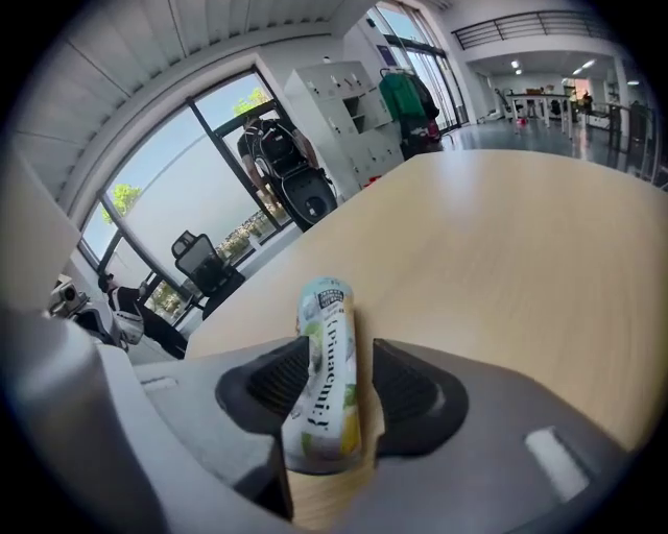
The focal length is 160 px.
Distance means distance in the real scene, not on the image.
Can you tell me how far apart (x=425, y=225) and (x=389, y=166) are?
6.248ft

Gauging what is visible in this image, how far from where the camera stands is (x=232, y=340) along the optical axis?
23.7cm

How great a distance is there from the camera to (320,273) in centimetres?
25.1

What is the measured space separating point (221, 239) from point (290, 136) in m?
1.639

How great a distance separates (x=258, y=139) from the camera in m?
0.832

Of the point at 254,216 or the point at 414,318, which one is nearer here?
the point at 414,318

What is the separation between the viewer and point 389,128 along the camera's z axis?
4.907 ft

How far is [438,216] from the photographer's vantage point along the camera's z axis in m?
0.213

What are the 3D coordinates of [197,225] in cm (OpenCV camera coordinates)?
(-182.3, -48.5, 159.1)

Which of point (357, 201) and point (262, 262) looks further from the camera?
point (262, 262)

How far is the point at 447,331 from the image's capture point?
0.109 metres

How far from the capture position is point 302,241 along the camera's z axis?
0.385m

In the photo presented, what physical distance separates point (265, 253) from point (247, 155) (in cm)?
128.2

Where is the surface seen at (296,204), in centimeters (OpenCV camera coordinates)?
(-29.9, -41.0, 104.0)

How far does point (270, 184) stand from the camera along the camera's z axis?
3.510 ft

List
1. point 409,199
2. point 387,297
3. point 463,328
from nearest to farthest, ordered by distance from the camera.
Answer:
point 463,328 < point 387,297 < point 409,199

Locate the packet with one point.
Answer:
(325, 382)

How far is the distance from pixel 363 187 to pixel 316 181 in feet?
2.498
